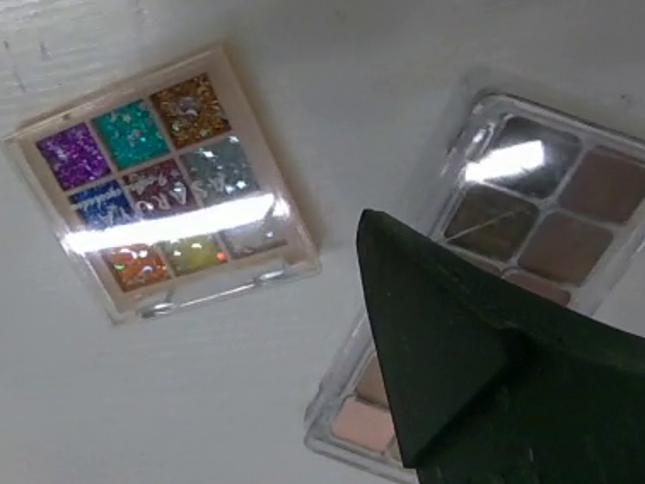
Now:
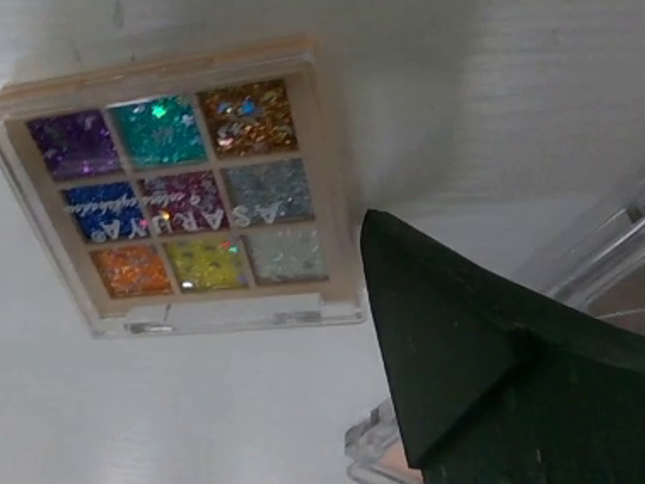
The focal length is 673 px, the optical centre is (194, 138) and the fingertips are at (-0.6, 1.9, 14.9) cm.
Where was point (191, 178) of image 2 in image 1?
[160, 167]
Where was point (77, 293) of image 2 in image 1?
[95, 288]
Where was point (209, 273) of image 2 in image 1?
[193, 254]
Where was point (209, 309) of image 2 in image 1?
[199, 288]
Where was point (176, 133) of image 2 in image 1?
[143, 133]
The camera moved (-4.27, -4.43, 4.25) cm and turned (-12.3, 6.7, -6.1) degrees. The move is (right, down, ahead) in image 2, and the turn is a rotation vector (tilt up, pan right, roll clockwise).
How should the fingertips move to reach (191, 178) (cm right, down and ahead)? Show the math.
Same point in image 1: (160, 167)
Lens distortion: small
Without the rotation = (160, 167) rotated by (12.3, -6.7, 6.1) degrees = (84, 13)
Shift in y = 13 - 178 = -165 px
Pixels from centre = 13 - 138 = -125 px
Depth = (focal length × move down - pixels from centre × move ahead) / shift = (673 × (-4.43) - (-125) × 4.25) / (-165) = (-2981.39 - (-531.25)) / (-165) = -2450.14 / (-165) = 14.8 cm
Right of the camera = (x - centre x) × depth / focal length = (191 - 194) × 14.8 / 673 = -0.1 cm
Down from the camera = (y - centre y) × depth / focal length = (178 - 138) × 14.8 / 673 = 0.9 cm
From the fingertips = (right, down, depth) - fingertips = (-0.1, 0.9, 14.8) - (-0.6, 1.9, 14.9) = (0.5, -1.0, -0.1) cm
Between the fingers? maybe
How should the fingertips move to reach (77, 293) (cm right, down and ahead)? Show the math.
Same point in image 1: (95, 288)
Lens distortion: small
Without the rotation = (95, 288) rotated by (12.3, -6.7, 6.1) degrees = (8, 128)
Shift in y = 128 - 293 = -165 px
Pixels from centre = 128 - 138 = -10 px
Depth = (focal length × move down - pixels from centre × move ahead) / shift = (673 × (-4.43) - (-10) × 4.25) / (-165) = (-2981.39 - (-42.5)) / (-165) = -2938.89 / (-165) = 17.8 cm
Right of the camera = (x - centre x) × depth / focal length = (77 - 194) × 17.8 / 673 = -3.1 cm
Down from the camera = (y - centre y) × depth / focal length = (293 - 138) × 17.8 / 673 = 4.1 cm
From the fingertips = (right, down, depth) - fingertips = (-3.1, 4.1, 17.8) - (-0.6, 1.9, 14.9) = (-2.5, 2.2, 2.9) cm
Between the fingers? no
